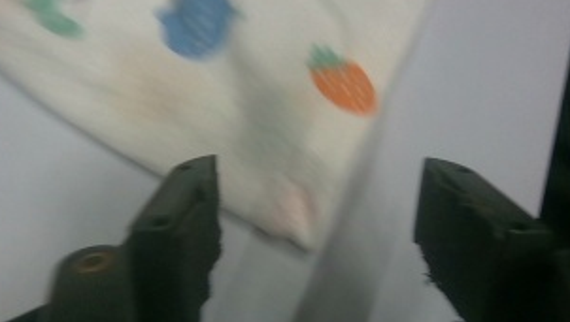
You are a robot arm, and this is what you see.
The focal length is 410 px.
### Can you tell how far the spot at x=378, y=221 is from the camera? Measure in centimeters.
13 centimeters

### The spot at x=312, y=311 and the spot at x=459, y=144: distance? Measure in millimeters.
78 millimeters

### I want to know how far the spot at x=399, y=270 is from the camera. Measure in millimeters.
128 millimeters

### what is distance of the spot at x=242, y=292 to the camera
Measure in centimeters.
12 centimeters

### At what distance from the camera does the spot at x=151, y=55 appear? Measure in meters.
0.15 meters

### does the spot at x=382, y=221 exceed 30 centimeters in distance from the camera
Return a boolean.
false

